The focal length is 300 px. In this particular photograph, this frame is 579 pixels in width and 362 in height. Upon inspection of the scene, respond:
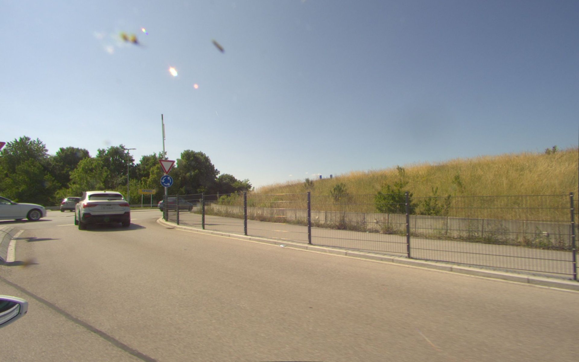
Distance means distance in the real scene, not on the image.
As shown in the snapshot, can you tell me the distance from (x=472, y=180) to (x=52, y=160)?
79.9 m

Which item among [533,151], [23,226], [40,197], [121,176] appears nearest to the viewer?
[23,226]

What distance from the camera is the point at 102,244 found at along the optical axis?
839 cm

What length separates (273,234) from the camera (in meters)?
10.5

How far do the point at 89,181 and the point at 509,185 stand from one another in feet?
185

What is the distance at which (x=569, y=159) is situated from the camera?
53.8 feet

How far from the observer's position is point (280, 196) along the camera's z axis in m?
23.2

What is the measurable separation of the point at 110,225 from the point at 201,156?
219 feet

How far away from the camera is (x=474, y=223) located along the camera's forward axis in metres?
9.33

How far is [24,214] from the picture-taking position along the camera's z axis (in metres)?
16.2

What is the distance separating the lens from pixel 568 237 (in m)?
8.08

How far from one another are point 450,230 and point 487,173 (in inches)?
350

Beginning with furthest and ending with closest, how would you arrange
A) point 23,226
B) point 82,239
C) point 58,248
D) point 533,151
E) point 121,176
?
point 121,176, point 533,151, point 23,226, point 82,239, point 58,248

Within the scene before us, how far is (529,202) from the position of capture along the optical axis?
12373 mm

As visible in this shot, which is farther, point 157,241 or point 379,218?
point 379,218

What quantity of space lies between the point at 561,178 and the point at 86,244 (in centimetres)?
1848

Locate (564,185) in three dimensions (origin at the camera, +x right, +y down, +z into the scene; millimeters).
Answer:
(11658, -25, 12545)

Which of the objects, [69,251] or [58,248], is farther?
[58,248]

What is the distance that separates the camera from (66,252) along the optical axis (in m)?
7.23

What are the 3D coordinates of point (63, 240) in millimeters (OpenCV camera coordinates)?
(-6907, 1584, 9014)

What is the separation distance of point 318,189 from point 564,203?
13.8 metres

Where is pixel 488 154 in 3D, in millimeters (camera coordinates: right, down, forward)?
(13696, -2131, 20420)

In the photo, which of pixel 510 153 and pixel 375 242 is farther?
pixel 510 153
